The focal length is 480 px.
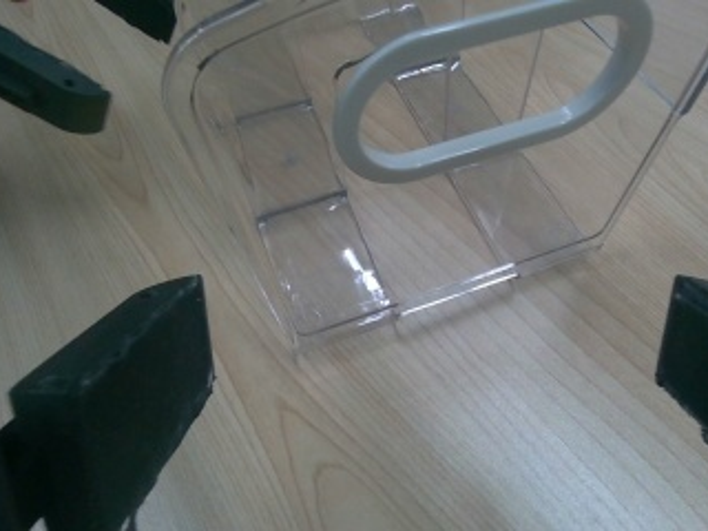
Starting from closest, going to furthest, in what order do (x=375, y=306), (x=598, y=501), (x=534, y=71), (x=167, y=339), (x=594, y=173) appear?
(x=167, y=339) < (x=598, y=501) < (x=375, y=306) < (x=594, y=173) < (x=534, y=71)

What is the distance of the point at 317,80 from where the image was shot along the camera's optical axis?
0.999 feet

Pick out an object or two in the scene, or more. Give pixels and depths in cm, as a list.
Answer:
- grey oval handle (498,94): 27.9 cm

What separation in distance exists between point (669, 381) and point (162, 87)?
32.1 cm

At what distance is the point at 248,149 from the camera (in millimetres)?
278

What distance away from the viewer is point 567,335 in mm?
196

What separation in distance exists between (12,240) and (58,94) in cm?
13.0

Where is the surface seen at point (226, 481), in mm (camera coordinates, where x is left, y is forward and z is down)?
(47, 183, 80)

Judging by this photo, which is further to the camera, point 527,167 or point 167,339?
point 527,167

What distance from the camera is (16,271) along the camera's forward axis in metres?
0.250

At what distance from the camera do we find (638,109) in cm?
26.0

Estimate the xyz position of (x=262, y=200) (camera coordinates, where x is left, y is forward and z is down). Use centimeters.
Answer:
(4.7, 25.6, -3.4)

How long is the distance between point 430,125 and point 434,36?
150 millimetres

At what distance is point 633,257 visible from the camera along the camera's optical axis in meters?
0.212

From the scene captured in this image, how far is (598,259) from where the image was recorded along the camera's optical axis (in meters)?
0.213

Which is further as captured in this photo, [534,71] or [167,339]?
[534,71]

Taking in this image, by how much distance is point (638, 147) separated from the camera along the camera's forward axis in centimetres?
24.6

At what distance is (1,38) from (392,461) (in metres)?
0.195
